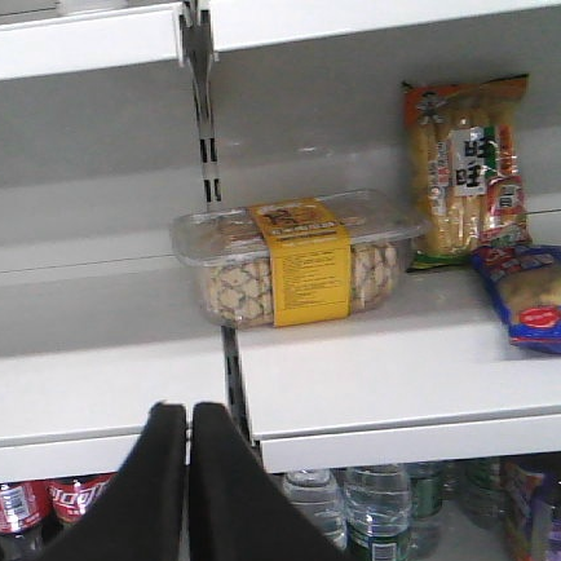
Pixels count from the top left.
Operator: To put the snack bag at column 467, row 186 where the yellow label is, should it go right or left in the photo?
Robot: Left.
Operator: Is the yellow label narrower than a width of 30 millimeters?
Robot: No.
